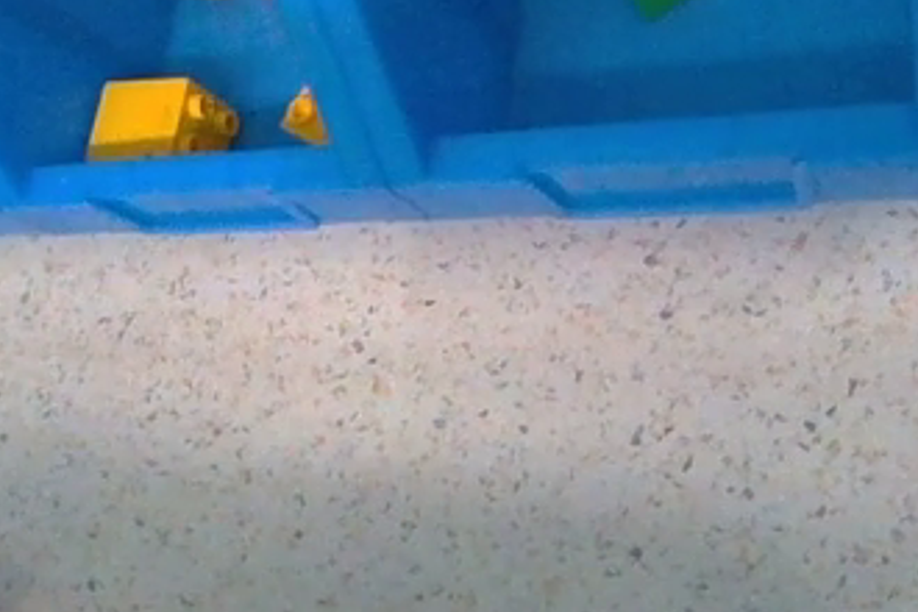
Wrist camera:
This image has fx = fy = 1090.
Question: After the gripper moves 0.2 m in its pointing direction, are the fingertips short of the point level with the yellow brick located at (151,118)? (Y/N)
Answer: Y

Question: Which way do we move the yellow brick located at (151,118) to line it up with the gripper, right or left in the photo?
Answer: right

